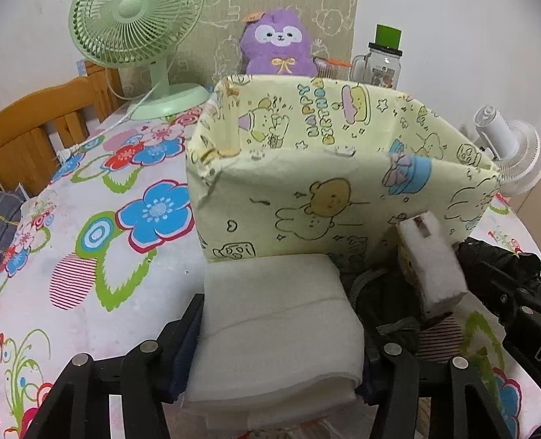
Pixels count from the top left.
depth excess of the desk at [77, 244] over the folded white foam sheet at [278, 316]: 9.4 centimetres
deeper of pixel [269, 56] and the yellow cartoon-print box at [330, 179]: pixel [269, 56]
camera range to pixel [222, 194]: 10.2 centimetres
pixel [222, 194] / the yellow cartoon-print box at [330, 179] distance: 4.5 centimetres
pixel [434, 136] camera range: 17.6 centimetres
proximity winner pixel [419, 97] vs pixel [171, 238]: pixel [171, 238]
